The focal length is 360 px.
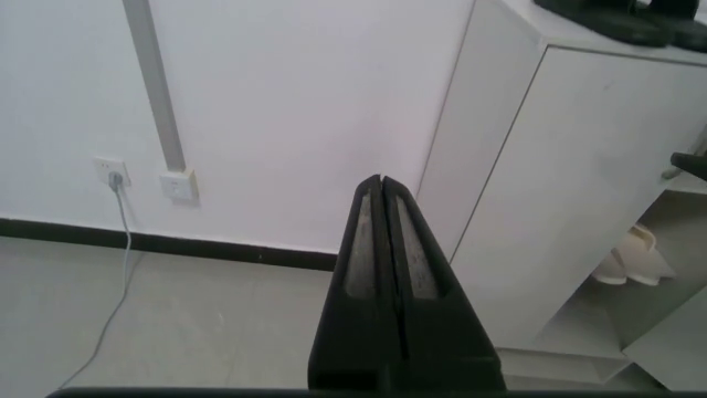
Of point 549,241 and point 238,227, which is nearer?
point 549,241

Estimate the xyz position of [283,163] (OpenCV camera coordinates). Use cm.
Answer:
(-12.9, -7.9, 68.3)

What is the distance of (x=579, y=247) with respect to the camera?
48.7 cm

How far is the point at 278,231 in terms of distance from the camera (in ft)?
2.609

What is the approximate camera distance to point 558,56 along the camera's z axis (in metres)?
0.322

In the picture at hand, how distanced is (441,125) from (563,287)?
1.049 feet

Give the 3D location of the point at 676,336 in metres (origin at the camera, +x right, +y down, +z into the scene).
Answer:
(0.544, 0.221, 0.592)

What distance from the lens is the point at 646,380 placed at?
79.6 cm

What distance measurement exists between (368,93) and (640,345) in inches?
26.16

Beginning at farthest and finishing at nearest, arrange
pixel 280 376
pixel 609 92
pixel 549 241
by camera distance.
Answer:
pixel 280 376
pixel 549 241
pixel 609 92

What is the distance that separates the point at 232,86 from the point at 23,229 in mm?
629

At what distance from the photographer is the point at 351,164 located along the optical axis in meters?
0.680

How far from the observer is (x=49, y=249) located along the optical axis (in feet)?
2.670

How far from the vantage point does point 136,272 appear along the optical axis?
80.3cm

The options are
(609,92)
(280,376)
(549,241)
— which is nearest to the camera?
(609,92)

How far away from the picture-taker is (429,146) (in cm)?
65.1

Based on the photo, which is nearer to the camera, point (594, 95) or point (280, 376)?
point (594, 95)

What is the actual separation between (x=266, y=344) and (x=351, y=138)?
1.467 feet

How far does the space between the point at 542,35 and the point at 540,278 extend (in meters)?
0.359

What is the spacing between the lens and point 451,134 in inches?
21.64

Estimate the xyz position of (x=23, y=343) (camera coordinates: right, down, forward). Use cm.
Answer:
(-62.9, 26.6, 68.3)

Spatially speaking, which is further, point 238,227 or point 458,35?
point 238,227

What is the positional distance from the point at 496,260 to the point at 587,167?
0.560ft
